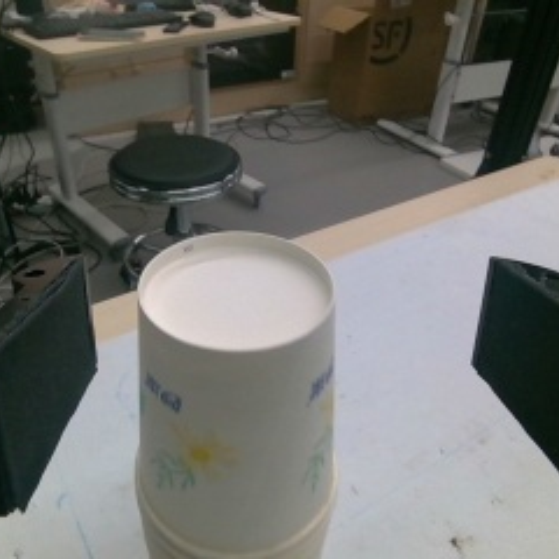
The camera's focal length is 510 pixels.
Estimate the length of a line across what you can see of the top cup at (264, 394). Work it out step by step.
Actual size ≈ 5.5 cm
Edges: (140, 394), (334, 394)
Size in pixels = 334 − 140 = 194 px
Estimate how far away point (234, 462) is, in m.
0.14
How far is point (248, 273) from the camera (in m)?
0.15
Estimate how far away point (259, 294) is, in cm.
13.8
